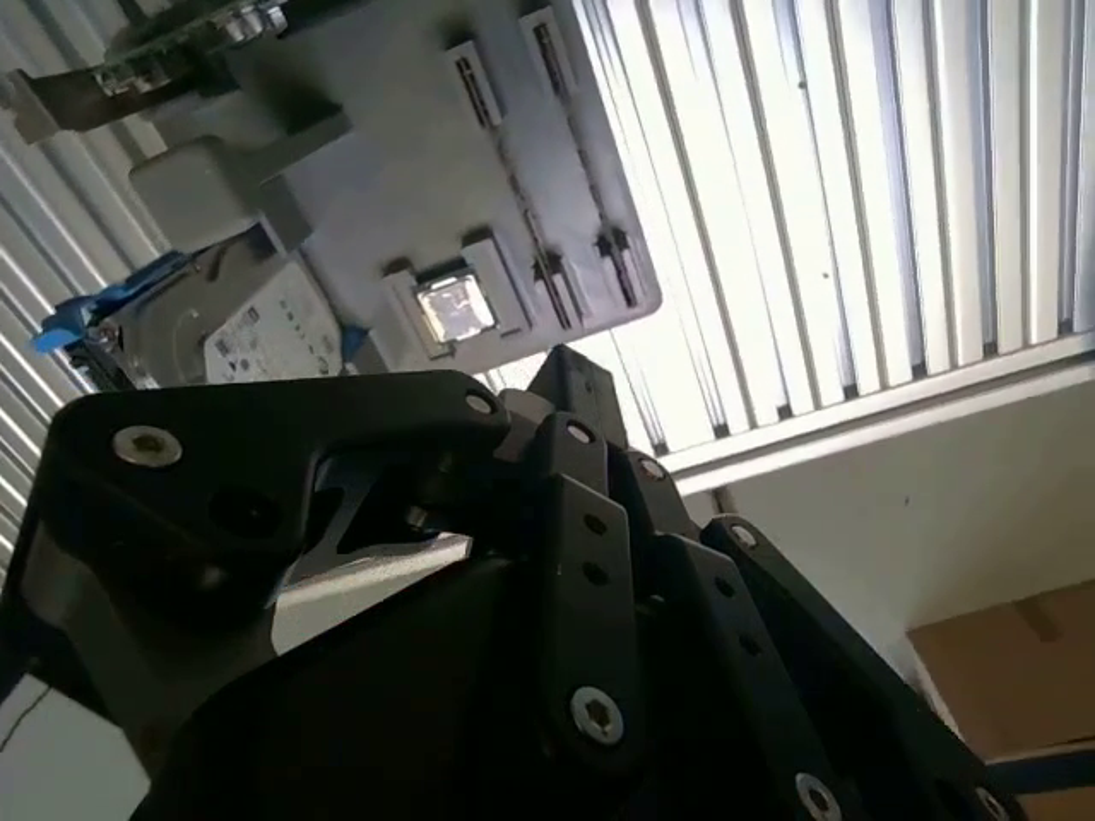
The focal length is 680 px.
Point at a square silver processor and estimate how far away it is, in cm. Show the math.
Location: (457, 315)
Edge pixels: (444, 279), (468, 337)
Apparent size = √((468 - 444)² + (337 - 279)²) = 63 px
Physical size ≈ 3.4 cm
Depth = focal length × physical size / apparent size = 680 × 3.4 / 63 = 36.7 cm
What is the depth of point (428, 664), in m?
0.07
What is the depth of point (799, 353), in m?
0.39
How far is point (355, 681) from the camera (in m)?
0.06
